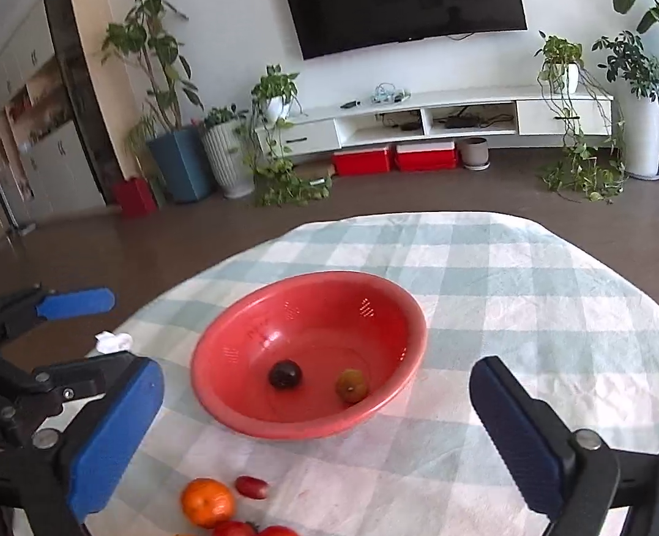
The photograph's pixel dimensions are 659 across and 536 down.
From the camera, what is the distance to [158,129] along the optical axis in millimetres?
2567

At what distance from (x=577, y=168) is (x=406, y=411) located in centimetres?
176.7

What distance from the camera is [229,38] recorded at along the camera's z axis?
7.112ft

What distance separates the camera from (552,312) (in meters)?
0.33

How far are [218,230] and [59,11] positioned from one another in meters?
2.71

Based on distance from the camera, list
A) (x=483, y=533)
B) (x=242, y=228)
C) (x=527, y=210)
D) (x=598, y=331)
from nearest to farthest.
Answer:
1. (x=483, y=533)
2. (x=598, y=331)
3. (x=527, y=210)
4. (x=242, y=228)

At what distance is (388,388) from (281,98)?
7.171 ft

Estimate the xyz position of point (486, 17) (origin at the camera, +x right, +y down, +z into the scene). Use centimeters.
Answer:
(86.8, -134.1, 157.3)

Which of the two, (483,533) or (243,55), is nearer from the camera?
(483,533)

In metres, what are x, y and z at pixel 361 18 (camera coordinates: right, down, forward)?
(0.198, -1.437, 1.818)

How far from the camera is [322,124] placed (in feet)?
6.59

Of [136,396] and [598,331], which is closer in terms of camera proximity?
[136,396]

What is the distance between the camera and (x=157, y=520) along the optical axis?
8.87 inches

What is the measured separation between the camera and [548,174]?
5.499 ft

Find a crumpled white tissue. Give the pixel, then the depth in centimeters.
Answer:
(111,340), 41.3 centimeters

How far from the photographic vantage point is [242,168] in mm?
2353

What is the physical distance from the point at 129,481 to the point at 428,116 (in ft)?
6.62

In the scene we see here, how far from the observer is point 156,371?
0.338 feet
